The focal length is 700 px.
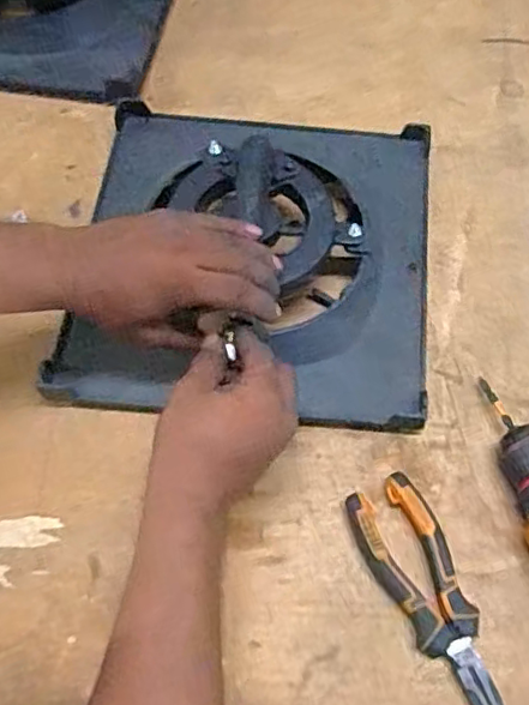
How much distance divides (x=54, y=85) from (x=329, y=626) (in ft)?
1.897

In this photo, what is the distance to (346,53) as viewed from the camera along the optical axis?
74.5 centimetres

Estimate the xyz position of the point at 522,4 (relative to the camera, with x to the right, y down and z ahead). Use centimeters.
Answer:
(29.6, -39.7, 75.2)

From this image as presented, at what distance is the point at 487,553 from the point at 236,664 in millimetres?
196

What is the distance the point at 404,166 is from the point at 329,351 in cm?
21.1

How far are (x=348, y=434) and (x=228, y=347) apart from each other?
13.3cm

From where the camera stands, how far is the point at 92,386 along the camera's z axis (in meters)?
0.569

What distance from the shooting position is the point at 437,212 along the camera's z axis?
2.091 feet

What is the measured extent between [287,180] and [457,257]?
171 mm

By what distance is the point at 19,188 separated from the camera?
0.684 metres

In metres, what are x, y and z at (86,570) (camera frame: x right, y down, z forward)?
(-0.122, 0.155, 0.529)

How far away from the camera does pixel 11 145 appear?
0.703m

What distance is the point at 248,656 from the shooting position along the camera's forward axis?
0.495 m

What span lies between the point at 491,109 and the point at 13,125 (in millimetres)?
479

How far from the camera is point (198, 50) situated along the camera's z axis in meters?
0.751

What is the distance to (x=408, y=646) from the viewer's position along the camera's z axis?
0.488 meters

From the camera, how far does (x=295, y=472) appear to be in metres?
0.546

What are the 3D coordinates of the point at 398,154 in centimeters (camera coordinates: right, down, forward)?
(13.3, -19.2, 65.6)
